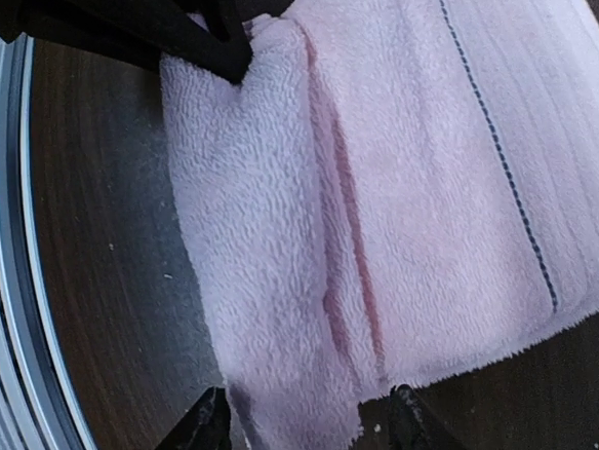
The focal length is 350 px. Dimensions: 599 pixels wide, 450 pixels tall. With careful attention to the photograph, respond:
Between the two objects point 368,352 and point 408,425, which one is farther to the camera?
point 368,352

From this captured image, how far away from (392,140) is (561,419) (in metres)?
0.158

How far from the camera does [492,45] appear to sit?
0.114 meters

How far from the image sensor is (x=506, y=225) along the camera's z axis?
11.2 cm

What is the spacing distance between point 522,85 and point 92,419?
266mm

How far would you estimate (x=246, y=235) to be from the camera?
10.5 cm

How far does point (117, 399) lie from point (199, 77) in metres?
0.157

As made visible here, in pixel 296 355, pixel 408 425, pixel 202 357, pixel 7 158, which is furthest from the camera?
pixel 7 158

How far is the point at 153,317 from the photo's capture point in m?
0.145

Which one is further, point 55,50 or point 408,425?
point 55,50

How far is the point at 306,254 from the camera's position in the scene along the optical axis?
0.106 m

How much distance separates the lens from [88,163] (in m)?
0.151

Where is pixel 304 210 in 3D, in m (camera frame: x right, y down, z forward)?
(0.001, -0.005, 0.106)

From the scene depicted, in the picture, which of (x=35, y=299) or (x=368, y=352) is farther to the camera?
(x=35, y=299)

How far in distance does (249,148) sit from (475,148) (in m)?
0.081

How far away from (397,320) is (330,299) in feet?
0.087

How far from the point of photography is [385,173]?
4.68 inches

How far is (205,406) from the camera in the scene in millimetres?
79

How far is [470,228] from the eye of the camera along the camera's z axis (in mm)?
114

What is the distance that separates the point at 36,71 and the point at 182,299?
0.173m

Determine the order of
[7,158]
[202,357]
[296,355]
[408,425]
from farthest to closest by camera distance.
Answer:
1. [7,158]
2. [202,357]
3. [296,355]
4. [408,425]

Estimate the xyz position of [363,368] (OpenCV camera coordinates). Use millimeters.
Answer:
(23, 52, 119)

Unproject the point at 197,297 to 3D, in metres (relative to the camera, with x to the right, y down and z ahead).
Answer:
(-0.043, 0.031, 0.142)
